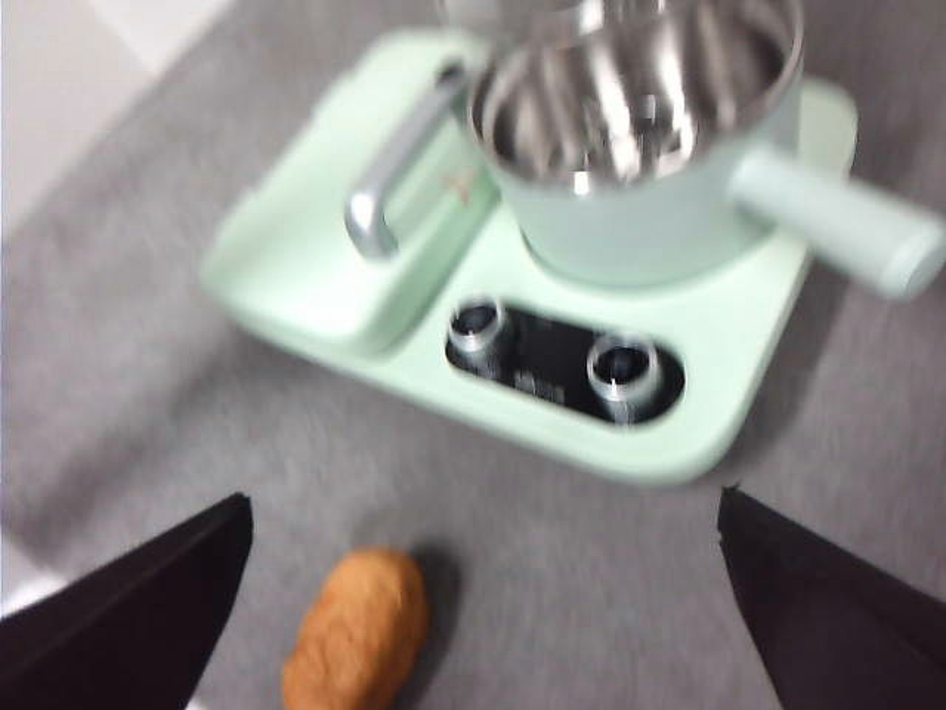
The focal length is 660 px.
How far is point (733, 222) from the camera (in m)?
0.31
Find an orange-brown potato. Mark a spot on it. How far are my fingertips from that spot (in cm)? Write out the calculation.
Where the fingertips would meet: at (490, 513), depth ≈ 12.3 cm
Orange-brown potato: at (362, 632), depth ≈ 31.9 cm
Forward = object depth - fingertip depth = 31.9 - 12.3 = 19.6 cm
Right of the fingertips ≈ -5.9 cm
Down from the fingertips ≈ 10.4 cm
Straight-line distance = √(forward² + right² + down²) = √(19.6² + (-5.9)² + 10.4²) = 23.0 cm
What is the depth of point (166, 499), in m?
0.47
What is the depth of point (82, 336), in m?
0.61
